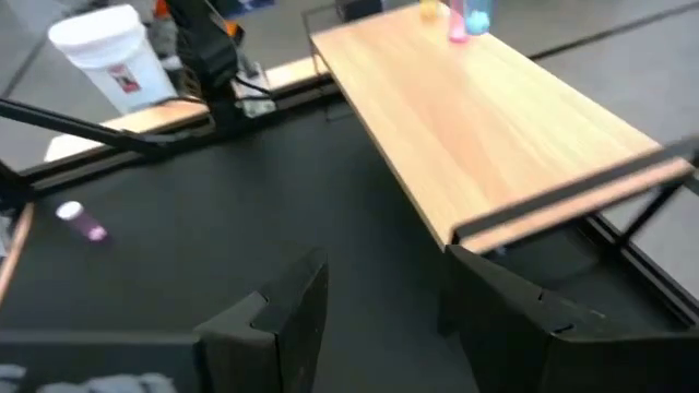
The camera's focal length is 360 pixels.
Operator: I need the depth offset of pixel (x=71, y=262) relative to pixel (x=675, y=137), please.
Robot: About -1066 millimetres.
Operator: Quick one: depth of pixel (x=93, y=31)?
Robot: Estimated at 1828 millimetres.
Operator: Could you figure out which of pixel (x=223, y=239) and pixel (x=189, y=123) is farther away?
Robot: Pixel (x=189, y=123).
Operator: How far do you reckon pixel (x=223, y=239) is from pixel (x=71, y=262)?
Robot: It comes to 217 millimetres.
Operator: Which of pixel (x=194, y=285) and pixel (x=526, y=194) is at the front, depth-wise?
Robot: Pixel (x=526, y=194) is closest.
